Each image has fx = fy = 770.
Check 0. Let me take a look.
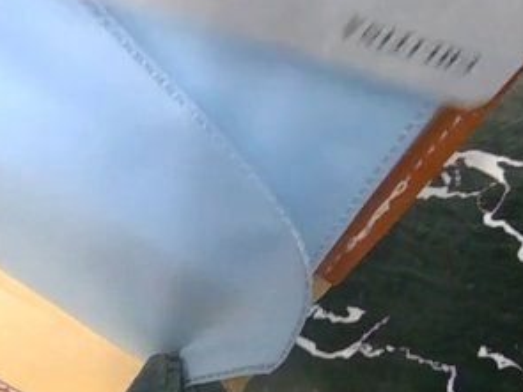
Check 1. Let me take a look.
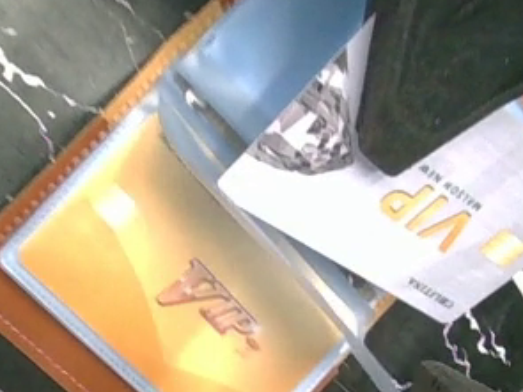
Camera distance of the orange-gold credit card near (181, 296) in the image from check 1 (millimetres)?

213 mm

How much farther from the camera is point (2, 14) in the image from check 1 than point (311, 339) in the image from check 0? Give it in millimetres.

35 mm

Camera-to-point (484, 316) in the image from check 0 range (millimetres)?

151 mm

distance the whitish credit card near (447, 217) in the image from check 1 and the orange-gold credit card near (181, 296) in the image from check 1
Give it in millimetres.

75 mm

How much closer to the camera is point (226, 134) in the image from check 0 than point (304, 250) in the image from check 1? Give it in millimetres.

64 mm

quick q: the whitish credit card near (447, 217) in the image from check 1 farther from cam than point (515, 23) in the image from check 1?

Yes

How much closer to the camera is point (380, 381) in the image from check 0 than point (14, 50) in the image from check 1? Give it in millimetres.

35 mm

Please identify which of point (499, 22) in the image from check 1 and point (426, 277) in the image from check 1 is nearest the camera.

Point (499, 22) in the image from check 1

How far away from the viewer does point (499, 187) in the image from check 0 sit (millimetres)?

143 mm

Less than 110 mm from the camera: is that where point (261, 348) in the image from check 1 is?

No

